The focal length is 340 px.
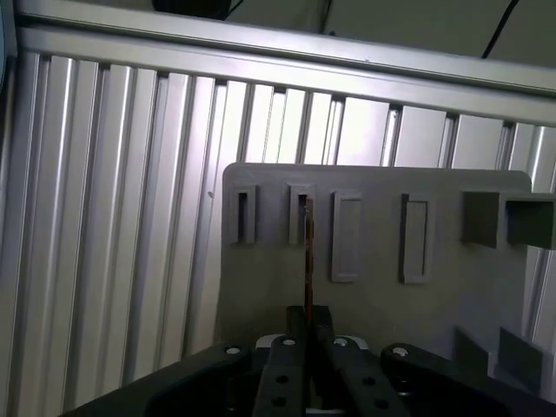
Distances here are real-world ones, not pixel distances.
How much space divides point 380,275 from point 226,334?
4.36 inches

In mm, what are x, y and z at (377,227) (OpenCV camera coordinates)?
(65, 10, 226)

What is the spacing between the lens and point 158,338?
0.240 meters

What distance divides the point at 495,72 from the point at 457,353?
0.191m

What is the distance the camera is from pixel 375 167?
0.226 metres

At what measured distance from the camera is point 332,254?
0.222 metres

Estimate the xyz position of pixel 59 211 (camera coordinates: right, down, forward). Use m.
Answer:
(-0.151, 0.000, 0.234)

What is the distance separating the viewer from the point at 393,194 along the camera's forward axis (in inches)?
8.88

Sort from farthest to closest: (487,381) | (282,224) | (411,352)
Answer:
(282,224)
(411,352)
(487,381)

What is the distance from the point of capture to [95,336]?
0.239 m

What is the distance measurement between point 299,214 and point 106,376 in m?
0.180

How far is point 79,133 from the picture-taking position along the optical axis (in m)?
0.231

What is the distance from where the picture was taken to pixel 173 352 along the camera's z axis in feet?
0.788

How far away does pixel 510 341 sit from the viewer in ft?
0.734

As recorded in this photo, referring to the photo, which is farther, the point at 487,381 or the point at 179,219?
the point at 179,219

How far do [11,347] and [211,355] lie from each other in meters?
0.220

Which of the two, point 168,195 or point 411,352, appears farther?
point 168,195

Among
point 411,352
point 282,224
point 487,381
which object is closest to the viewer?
point 487,381

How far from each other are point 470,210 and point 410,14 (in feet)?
3.255

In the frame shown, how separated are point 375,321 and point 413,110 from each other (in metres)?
0.145

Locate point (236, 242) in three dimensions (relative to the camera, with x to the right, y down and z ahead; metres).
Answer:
(-0.027, 0.020, 0.226)

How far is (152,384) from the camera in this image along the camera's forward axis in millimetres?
89
